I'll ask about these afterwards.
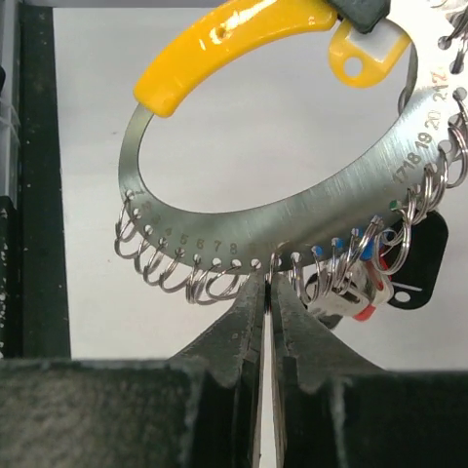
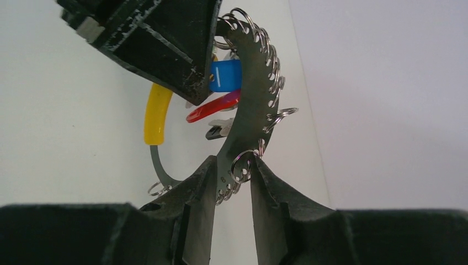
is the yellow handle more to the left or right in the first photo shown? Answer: Right.
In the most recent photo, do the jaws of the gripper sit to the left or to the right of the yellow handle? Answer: Right.
